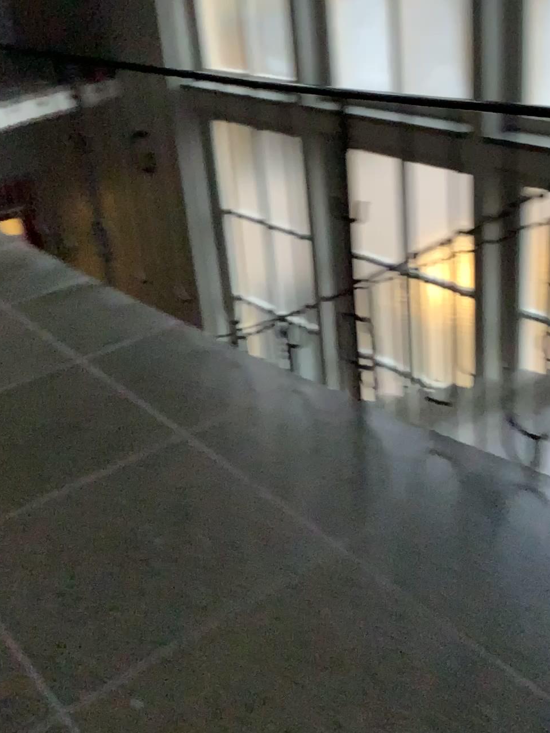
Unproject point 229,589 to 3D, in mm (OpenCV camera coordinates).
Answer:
(-98, 478, 2011)

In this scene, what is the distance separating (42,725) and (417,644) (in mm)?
718

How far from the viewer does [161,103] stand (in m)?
2.91

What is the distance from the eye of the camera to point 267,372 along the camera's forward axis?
287cm

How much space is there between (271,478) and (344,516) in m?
0.25

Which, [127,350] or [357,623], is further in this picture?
[127,350]

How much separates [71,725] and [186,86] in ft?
5.95

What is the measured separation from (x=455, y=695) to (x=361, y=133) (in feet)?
4.44

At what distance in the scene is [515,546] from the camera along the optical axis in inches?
80.3

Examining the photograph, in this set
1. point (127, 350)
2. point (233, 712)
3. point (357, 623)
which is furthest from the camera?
point (127, 350)

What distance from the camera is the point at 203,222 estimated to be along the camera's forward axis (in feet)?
9.43

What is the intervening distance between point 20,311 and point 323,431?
148cm

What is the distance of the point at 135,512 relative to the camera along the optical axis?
7.50 ft

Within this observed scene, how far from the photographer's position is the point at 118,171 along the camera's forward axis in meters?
3.32

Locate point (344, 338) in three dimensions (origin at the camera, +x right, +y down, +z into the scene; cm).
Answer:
(20, -8, 260)

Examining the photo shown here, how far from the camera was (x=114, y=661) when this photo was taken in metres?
1.85

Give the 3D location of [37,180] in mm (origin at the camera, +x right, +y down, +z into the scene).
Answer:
(-1080, -848, 4099)

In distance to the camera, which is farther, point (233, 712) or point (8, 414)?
point (8, 414)

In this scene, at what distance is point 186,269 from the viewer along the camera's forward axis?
309 cm

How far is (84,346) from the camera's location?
3.15 metres

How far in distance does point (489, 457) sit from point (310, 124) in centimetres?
100

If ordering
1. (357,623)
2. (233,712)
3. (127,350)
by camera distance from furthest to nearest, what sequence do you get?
(127,350) → (357,623) → (233,712)
